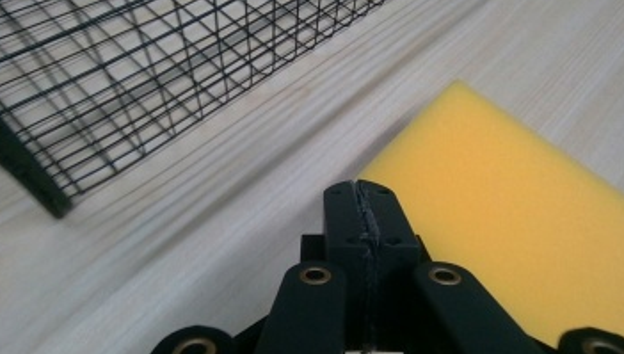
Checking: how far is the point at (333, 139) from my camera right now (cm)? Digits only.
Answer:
16.8
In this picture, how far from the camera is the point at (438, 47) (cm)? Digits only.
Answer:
20.2
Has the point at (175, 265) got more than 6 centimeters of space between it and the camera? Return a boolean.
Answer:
True
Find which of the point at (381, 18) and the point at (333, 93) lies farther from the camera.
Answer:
point at (381, 18)
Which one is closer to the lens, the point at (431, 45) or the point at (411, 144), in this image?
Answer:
point at (411, 144)
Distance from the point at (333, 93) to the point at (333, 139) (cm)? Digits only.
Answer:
2.6
